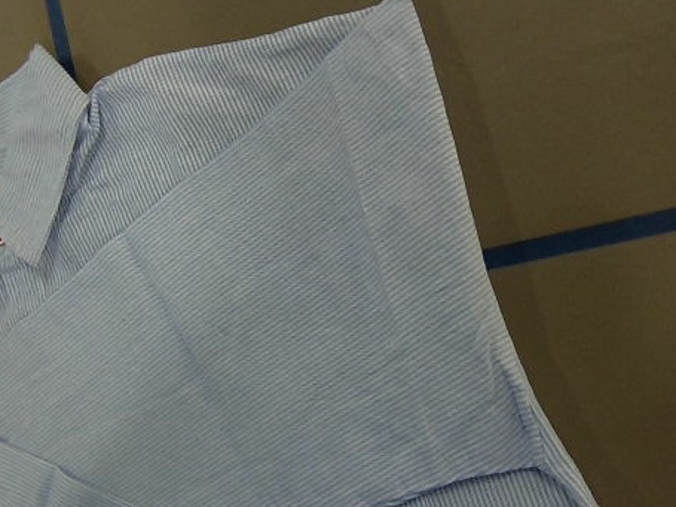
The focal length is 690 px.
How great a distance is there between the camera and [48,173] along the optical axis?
39.0 cm

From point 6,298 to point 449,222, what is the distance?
0.268 metres

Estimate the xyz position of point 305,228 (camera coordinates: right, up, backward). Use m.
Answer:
(-0.016, 0.013, -0.344)

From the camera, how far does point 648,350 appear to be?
0.969 ft

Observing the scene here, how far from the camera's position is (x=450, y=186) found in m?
0.315

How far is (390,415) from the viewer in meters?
0.323

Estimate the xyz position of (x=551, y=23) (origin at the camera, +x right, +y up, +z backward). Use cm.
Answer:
(9.4, 10.1, -30.3)

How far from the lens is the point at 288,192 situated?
0.346 meters

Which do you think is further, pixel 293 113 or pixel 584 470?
pixel 293 113

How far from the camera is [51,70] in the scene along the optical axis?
0.382 m

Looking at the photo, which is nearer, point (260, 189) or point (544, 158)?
point (544, 158)

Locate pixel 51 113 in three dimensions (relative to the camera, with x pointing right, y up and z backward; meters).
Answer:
(-0.161, 0.078, -0.382)

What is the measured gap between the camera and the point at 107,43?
15.01 inches

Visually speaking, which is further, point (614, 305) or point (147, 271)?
point (147, 271)

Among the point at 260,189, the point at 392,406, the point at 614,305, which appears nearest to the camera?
the point at 614,305

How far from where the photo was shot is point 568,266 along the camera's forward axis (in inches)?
12.00

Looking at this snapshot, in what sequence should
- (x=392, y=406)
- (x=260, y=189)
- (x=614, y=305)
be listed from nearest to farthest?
(x=614, y=305)
(x=392, y=406)
(x=260, y=189)

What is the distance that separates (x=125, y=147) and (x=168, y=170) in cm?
3.1

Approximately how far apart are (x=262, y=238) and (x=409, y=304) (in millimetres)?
84

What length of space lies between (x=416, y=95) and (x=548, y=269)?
10.0 centimetres

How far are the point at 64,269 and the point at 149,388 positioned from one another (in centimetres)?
8.7

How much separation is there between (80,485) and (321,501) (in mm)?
152

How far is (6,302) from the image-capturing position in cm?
40.6
